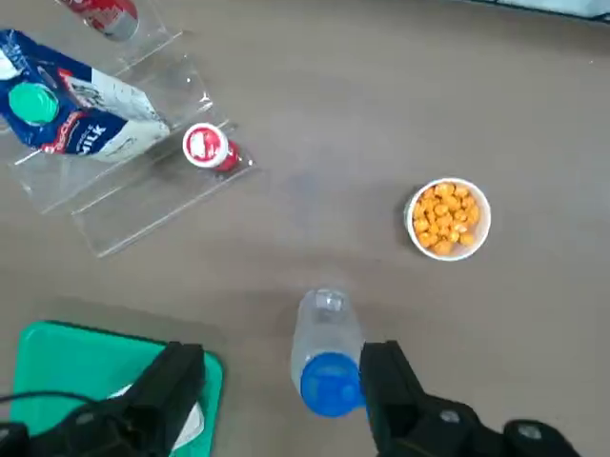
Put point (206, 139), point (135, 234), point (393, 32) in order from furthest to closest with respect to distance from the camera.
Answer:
1. point (135, 234)
2. point (393, 32)
3. point (206, 139)

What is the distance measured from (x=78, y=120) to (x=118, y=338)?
1.311ft

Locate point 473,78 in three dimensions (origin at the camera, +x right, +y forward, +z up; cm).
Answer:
(25.3, 55.9, 23.6)

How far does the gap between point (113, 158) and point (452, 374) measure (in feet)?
1.963

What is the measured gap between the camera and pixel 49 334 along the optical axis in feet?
1.969

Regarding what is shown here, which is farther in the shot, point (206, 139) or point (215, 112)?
point (215, 112)

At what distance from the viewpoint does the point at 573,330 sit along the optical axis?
1.960ft

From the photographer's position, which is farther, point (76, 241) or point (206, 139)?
point (76, 241)

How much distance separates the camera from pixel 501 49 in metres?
0.554

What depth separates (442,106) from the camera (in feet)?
1.853

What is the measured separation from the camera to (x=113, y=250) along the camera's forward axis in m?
0.600

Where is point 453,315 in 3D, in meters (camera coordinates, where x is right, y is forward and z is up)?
(0.237, 0.599, -0.136)

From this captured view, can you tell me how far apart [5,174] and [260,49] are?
1.505ft

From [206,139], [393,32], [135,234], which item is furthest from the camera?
[135,234]

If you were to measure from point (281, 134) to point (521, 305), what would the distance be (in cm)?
47.4

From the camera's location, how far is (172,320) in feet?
2.001

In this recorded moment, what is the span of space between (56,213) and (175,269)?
215 mm

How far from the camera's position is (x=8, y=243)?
60.3 cm

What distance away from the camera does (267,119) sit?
1.881 ft

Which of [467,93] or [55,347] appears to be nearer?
[467,93]

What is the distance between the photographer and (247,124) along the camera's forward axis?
575mm

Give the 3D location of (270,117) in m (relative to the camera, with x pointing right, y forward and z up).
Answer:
(-0.059, 0.573, 0.179)

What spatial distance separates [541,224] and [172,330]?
0.622m
